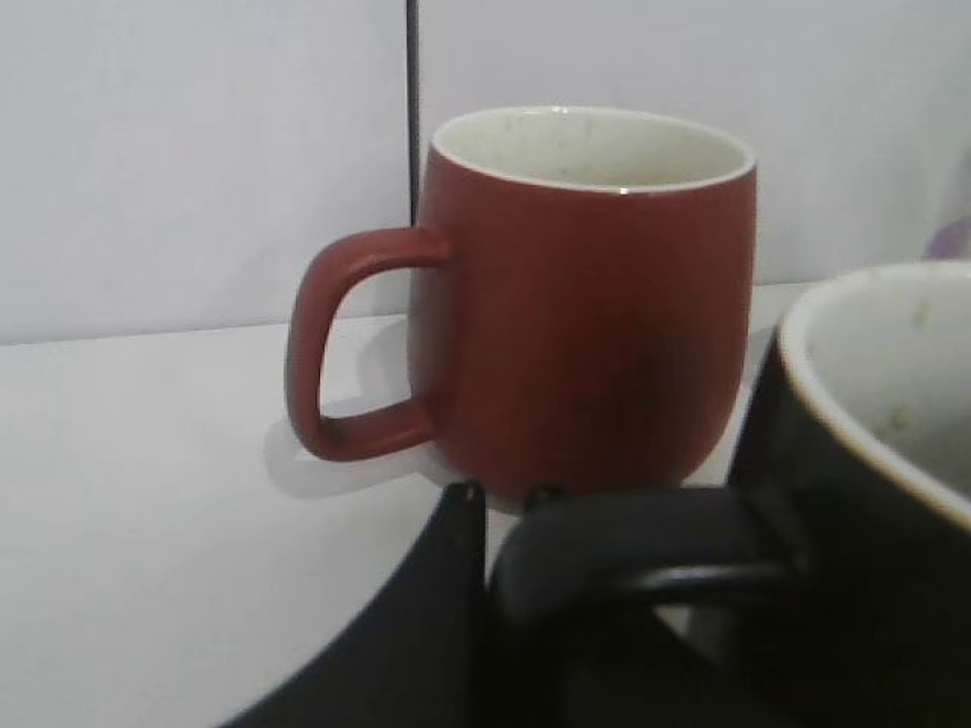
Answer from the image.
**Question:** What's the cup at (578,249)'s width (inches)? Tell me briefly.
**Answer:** From the image, the width of the cup at (578,249) is estimated at 4.1 in.

